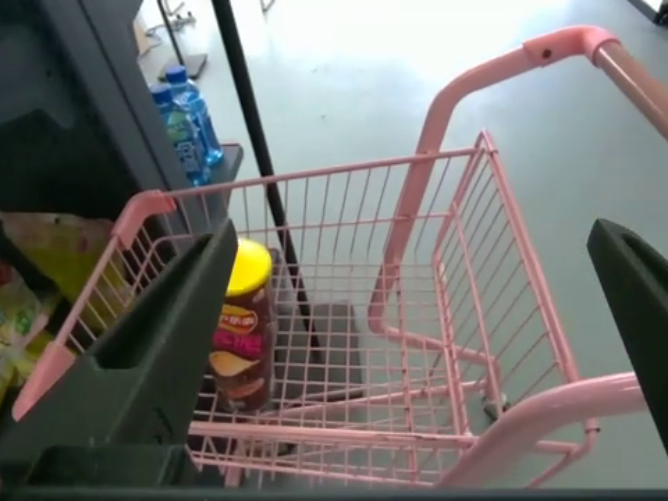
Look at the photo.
Operator: distance camera the maroon can at [241, 341]
Report lengths in centimetres.
Robot: 37.9
Operator: Quick one: how much further out is the surface at [245, 388] than the surface at [575, 414] in centimetres?
Robot: 20.6
Operator: How far does the surface at [262, 343] lie from the point of view of this shot in centimetres?
Robot: 38.2
Operator: How much larger is the depth of the surface at [18, 194] than that of the surface at [255, 395] in centimetres?
Robot: 13.0
Operator: How far off is the surface at [70, 234] from whoever took this picture in centimetres?
Robot: 53.8
Operator: Estimate how far from the lens the surface at [106, 124] is. Report lengths in centimetres.
Robot: 48.4
